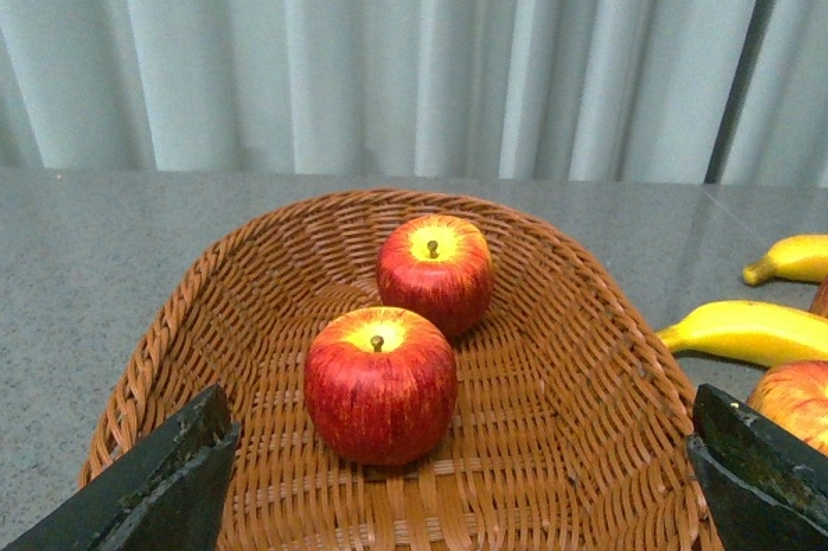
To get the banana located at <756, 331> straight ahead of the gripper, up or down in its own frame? down
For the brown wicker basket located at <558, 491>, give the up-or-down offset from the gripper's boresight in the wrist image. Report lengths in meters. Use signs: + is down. 0.138
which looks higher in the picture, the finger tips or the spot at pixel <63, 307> the spot at pixel <63, 307>
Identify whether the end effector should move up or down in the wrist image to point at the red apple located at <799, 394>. down
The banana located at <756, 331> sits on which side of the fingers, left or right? right
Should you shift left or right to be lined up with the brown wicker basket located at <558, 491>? right
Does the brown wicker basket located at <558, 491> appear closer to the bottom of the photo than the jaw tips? yes
